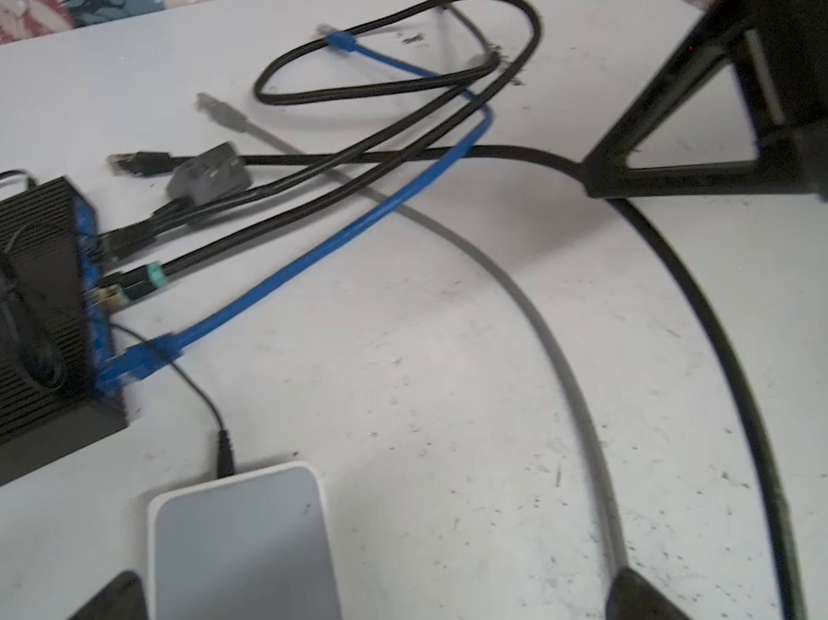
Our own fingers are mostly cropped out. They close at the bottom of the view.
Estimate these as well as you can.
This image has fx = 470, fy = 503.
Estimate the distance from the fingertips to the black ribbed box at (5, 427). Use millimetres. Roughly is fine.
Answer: 183 millimeters
